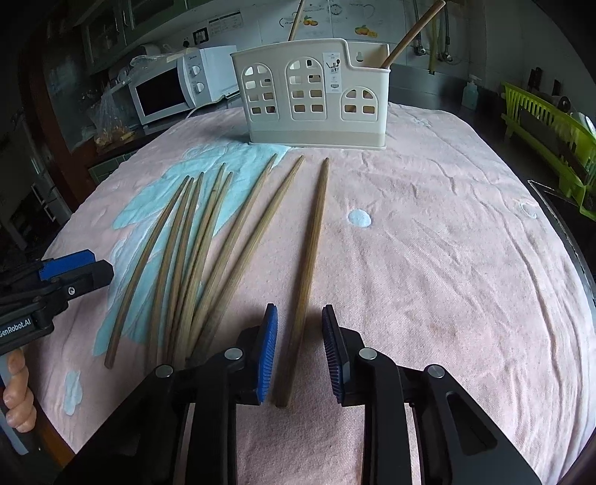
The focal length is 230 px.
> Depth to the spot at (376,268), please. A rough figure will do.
0.15 m
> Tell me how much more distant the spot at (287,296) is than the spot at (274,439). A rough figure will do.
0.05 m
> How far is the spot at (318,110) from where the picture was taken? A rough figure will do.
0.24 m
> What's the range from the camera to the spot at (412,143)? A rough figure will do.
0.27 m
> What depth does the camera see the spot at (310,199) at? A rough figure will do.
0.20 m
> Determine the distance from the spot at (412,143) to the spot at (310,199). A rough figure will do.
0.20 m
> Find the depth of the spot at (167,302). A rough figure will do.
0.15 m
